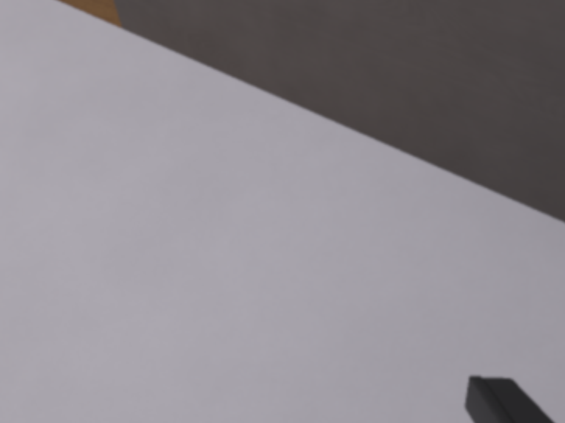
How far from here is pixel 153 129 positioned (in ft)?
0.810

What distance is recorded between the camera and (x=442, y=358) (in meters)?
0.179

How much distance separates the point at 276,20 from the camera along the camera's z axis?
766 millimetres

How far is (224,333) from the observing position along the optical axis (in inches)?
7.45

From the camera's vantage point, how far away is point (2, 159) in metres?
0.245

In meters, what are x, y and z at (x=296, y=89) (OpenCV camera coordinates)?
(0.014, -0.138, 0.820)

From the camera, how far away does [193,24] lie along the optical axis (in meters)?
0.868

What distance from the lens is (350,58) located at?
2.395 feet

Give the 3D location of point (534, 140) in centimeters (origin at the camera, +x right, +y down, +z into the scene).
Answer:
(21.6, -6.1, 64.9)

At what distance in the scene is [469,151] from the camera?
709mm

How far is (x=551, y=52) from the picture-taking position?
581 mm

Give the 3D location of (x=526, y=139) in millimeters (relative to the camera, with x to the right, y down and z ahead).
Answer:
(211, -63, 654)
